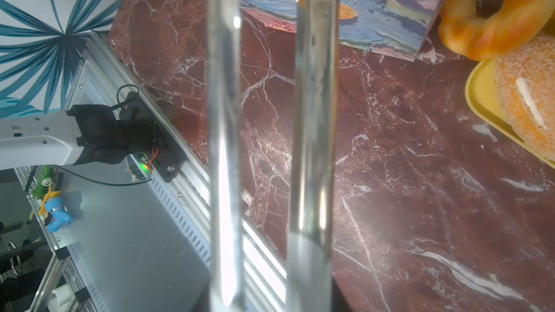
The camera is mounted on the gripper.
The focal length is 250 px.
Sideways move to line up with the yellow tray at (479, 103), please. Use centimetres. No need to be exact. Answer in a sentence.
In the left-right direction, the yellow tray at (479, 103) is displaced from the claw by 22 centimetres to the right.
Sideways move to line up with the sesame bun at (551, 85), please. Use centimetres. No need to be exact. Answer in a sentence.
In the left-right direction, the sesame bun at (551, 85) is displaced from the claw by 23 centimetres to the right.
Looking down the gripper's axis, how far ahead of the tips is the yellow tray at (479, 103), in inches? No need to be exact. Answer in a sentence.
For the fingertips to be even with the yellow tray at (479, 103), the arm must advance 7 inches.
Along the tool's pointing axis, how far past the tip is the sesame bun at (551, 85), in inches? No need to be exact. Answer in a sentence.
Ignoring sideways offset, the sesame bun at (551, 85) is ahead of the fingertips along the gripper's pointing direction by 5 inches.
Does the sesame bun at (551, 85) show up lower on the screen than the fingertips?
No.
